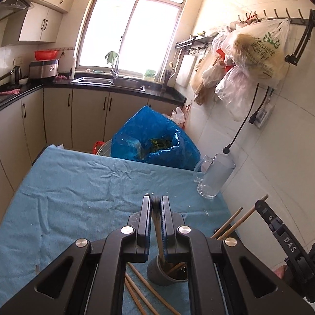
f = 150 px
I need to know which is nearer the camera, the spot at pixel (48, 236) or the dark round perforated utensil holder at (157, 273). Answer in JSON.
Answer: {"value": "dark round perforated utensil holder at (157, 273)"}
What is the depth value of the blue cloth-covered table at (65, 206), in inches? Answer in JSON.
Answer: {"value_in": 12.6}
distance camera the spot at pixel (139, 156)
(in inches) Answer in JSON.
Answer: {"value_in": 30.4}
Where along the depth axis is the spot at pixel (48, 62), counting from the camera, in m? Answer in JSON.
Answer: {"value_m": 0.900}
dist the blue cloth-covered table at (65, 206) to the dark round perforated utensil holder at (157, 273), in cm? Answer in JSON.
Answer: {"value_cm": 27.9}
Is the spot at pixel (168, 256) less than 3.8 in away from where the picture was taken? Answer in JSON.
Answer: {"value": true}
